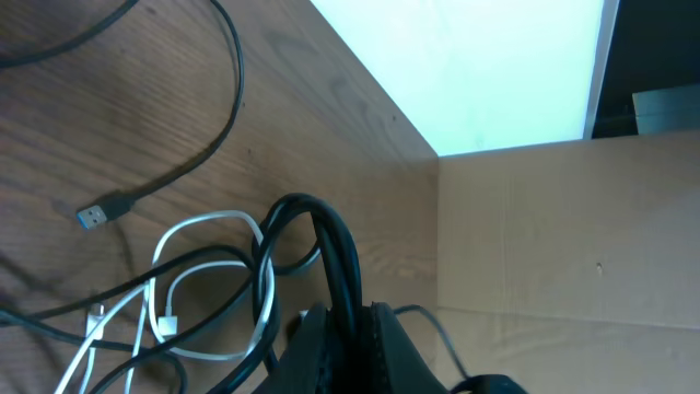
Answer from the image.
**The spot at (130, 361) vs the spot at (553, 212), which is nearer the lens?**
The spot at (130, 361) is closer.

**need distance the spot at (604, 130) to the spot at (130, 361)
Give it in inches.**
Estimated: 40.1 inches.

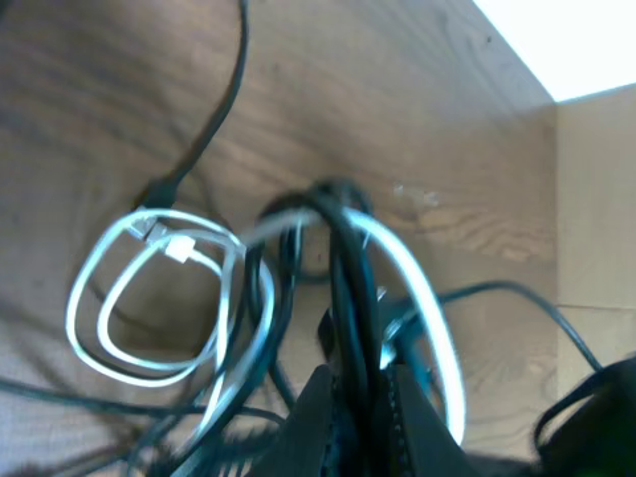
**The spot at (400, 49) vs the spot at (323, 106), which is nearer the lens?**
The spot at (323, 106) is closer.

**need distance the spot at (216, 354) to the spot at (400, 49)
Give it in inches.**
Estimated: 13.8 inches.

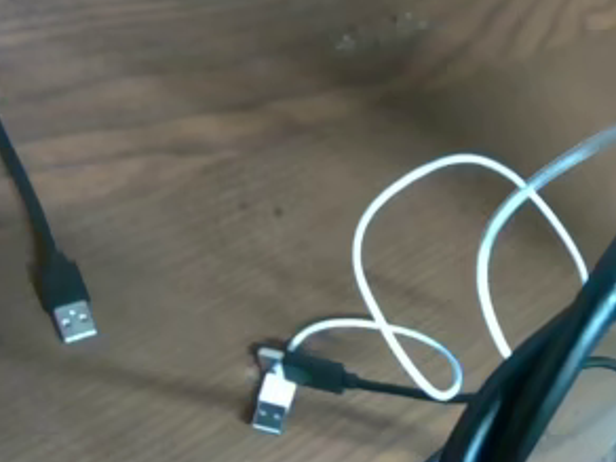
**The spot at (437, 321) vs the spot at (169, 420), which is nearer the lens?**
The spot at (169, 420) is closer.

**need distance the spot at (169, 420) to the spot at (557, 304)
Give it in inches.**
Estimated: 9.6 inches.

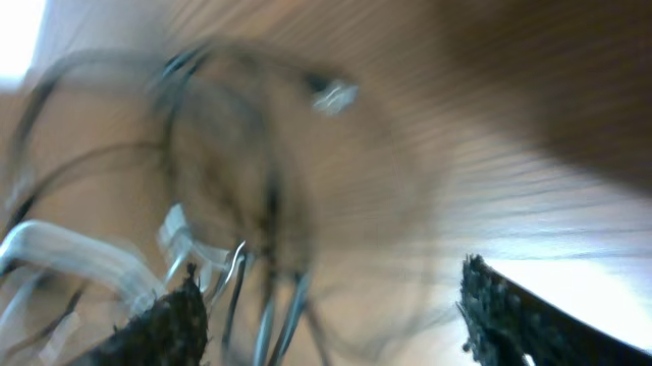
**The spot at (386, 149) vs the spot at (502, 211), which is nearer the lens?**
The spot at (502, 211) is closer.

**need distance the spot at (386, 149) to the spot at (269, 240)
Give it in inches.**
Estimated: 5.3 inches.

